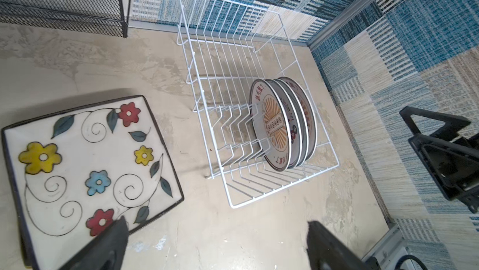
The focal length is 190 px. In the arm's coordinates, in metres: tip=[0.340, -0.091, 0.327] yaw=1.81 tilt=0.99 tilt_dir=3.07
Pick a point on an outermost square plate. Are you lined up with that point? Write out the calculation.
Outermost square plate: at (88, 162)
Going straight down, the gripper lands at: (144, 227)
Offset right in the picture ~ -0.100 m
Offset up in the picture ~ 0.091 m
Picture right, in the arm's axes = (cos(yaw), sin(yaw)) = (cos(1.81), sin(1.81)) = (-0.237, 0.972)
Picture up, in the arm's axes = (-sin(yaw), cos(yaw)) = (-0.972, -0.237)
Move = offset right * picture right + offset up * picture up = -0.100 * (-0.237, 0.972) + 0.091 * (-0.972, -0.237) = (-0.065, -0.119) m
Goal = tip + move = (0.340, -0.091) + (-0.065, -0.119) = (0.275, -0.210) m
Distance to move = sqrt((-0.065)**2 + (-0.119)**2) = 0.136 m
Lined up (within 0.02 m)? 0.136 >= 0.02, so no
